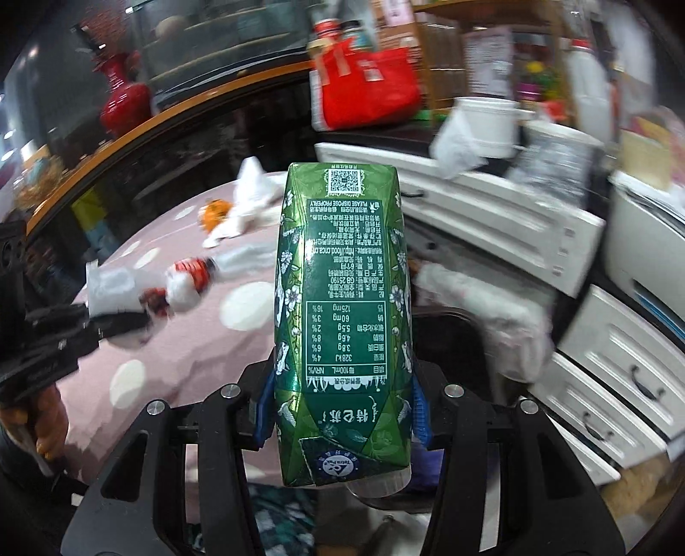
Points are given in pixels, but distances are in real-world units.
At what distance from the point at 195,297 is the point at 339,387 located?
0.114 metres

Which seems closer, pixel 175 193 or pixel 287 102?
pixel 175 193

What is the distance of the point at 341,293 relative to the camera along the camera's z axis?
0.085m

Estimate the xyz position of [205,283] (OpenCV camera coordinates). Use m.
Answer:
(-0.088, 0.004, 0.151)

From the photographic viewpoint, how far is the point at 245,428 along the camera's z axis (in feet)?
0.208

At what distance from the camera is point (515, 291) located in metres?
0.448

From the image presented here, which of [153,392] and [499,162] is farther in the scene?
[499,162]

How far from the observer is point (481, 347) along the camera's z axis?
0.342m

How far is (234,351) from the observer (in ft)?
0.704

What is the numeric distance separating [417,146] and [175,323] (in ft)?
1.679

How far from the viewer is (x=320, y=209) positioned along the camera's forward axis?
0.302 ft

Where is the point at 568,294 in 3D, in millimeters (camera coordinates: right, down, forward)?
(365, 29, 313)

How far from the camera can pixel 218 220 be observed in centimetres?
38.3

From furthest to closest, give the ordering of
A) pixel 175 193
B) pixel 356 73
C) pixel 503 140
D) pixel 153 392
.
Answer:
pixel 175 193 > pixel 356 73 > pixel 503 140 > pixel 153 392

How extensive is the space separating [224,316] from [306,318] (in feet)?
0.672

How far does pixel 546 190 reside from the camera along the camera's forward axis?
9.82 inches

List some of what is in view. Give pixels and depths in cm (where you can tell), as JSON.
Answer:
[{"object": "white drawers", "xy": [595, 388]}, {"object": "dark bin", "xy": [454, 338], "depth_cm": 41.3}]

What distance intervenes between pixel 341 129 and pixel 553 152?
598 mm
